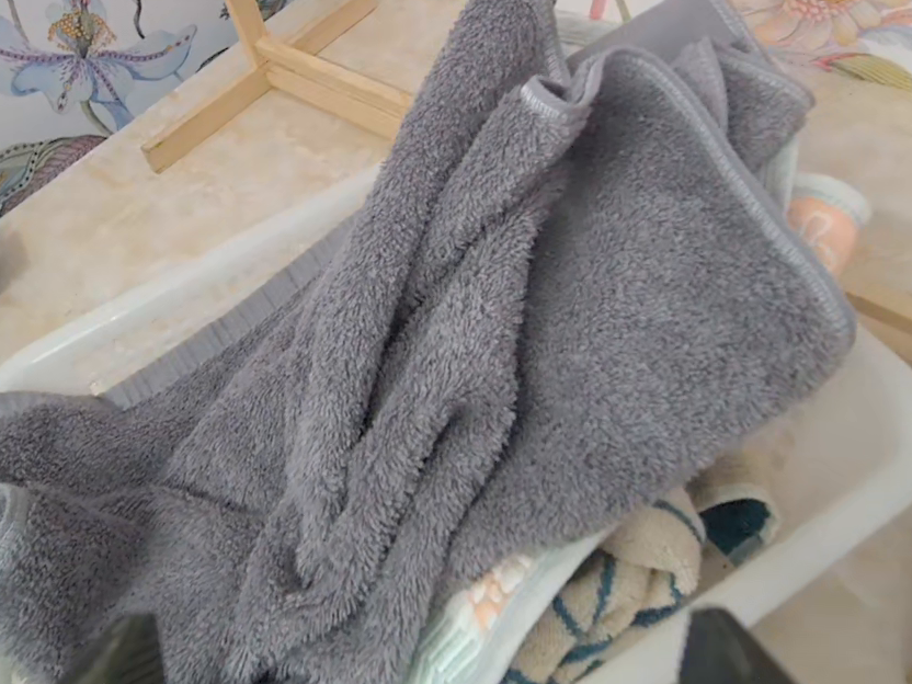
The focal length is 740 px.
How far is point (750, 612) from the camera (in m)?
0.22
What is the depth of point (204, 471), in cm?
34.3
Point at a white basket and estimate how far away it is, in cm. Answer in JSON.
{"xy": [864, 430], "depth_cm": 27.0}
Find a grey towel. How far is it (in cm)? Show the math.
Position in the image: (565, 307)
Endpoints: (15, 664), (779, 76)
Apparent span = √((779 − 15)² + (664 − 76)²) = 964 px
True span ≈ 36.5 cm
Distance from the camera = focal length × true span / apparent span = 740 × 36.5 / 964 = 28.0 cm
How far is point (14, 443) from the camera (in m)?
0.33
